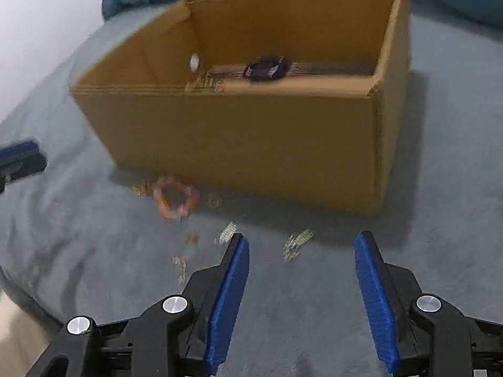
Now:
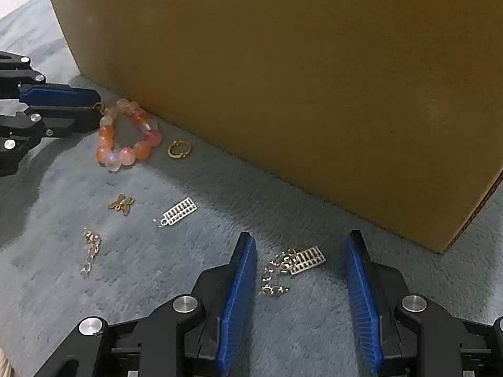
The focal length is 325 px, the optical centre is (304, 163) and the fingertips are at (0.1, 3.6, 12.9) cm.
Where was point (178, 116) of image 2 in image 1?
[206, 178]
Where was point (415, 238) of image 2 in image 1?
[365, 212]
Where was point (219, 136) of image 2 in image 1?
[236, 185]
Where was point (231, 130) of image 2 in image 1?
[243, 180]
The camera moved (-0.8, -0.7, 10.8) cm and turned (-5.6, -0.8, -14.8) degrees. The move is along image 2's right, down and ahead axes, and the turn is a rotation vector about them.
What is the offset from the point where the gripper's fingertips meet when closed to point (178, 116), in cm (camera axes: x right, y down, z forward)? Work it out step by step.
Match in image 1: (206, 178)
Lens distortion: too large to triangulate
Depth ≈ 15.8 cm
Right of the camera ≈ -6.5 cm
Down from the camera ≈ -2.4 cm
Offset = (right, down, depth) − fingertips = (-6.5, -2.4, 15.8) − (0.1, 3.6, 12.9) = (-6.6, -6.0, 2.9) cm
Would the fingertips close on that exact spot? no
